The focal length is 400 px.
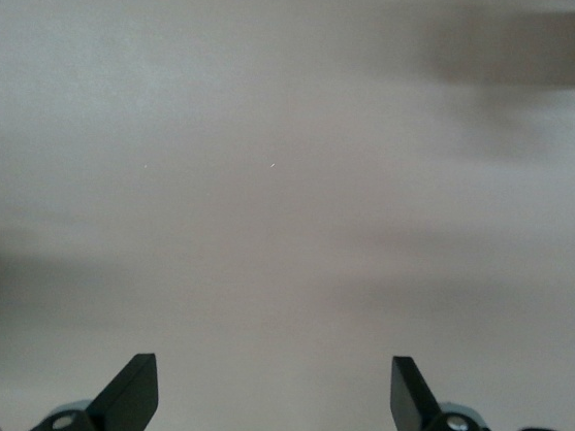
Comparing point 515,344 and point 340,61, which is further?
point 515,344

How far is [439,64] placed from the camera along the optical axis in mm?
524

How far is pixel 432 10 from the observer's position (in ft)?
1.675

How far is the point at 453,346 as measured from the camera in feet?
1.991

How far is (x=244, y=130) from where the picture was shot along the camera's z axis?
0.543 metres

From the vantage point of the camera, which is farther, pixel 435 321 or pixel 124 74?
pixel 435 321

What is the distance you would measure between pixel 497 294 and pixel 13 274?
71.2 centimetres

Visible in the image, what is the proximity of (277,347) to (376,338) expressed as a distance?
152 mm

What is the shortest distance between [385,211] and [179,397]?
0.428 meters

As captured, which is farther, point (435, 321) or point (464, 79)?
point (435, 321)

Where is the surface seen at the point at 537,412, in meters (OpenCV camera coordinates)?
(0.412, 0.326, 0.630)

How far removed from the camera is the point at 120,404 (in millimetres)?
120

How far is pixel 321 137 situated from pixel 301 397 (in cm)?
40.3

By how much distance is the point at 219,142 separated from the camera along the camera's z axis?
0.546 metres

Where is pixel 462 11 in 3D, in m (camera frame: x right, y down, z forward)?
(0.229, -0.266, 0.511)

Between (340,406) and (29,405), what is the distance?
1.588 ft

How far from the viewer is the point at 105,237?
57.3 cm

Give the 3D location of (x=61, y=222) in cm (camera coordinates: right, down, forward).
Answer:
(-31.5, 0.9, 56.9)

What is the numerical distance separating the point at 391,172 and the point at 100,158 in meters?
0.399

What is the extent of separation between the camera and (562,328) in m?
0.600

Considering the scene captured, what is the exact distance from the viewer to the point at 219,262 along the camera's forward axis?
58.0 cm
